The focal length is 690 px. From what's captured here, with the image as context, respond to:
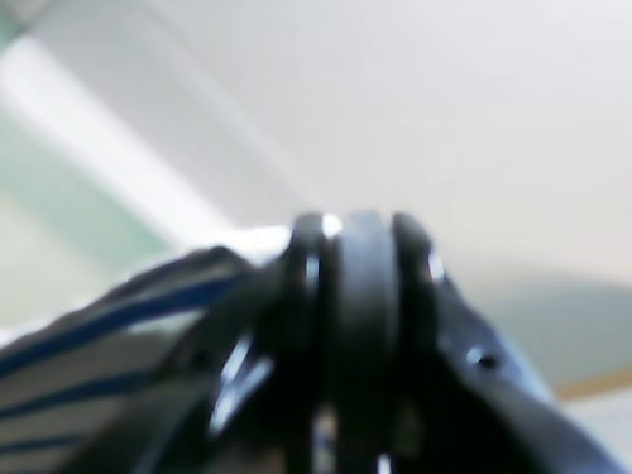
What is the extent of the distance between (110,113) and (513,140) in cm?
33.4

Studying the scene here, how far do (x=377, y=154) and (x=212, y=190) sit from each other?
15.8cm

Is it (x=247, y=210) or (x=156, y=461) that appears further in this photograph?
(x=247, y=210)

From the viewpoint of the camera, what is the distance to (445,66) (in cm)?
51.6

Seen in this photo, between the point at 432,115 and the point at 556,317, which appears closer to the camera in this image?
the point at 432,115

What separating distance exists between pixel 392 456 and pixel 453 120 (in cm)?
47.5

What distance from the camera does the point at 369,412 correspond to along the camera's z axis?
9.6 cm

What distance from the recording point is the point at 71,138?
1.926 ft

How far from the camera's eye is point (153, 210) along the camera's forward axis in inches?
24.77

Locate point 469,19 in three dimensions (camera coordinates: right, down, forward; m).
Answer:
(0.108, -0.151, 0.490)

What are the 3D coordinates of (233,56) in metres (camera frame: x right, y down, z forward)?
(-0.062, -0.136, 0.537)

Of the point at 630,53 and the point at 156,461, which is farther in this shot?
the point at 630,53

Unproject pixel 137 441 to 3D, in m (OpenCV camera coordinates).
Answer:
(-0.019, 0.021, 0.071)

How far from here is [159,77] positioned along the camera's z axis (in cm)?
56.3

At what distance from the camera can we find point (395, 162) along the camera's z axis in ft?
1.917

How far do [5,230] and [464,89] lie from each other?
0.356 metres

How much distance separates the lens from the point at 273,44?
0.524 metres

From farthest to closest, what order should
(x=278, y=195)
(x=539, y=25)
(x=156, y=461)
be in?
(x=278, y=195) > (x=539, y=25) > (x=156, y=461)

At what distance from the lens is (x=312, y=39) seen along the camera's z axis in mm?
518

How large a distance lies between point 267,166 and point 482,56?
0.670 ft

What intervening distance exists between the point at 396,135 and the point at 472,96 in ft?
0.227

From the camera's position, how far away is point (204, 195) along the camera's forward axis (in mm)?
645

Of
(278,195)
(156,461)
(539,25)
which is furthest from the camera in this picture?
(278,195)
